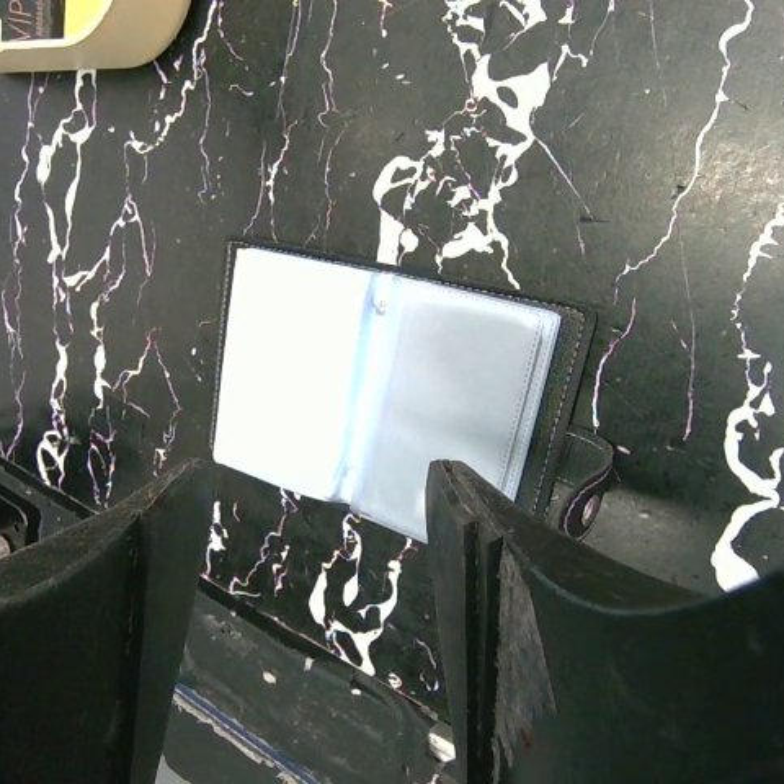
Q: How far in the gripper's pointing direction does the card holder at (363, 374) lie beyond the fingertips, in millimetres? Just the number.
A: 87
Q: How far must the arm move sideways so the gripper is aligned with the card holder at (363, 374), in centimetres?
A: 1.4 to the right
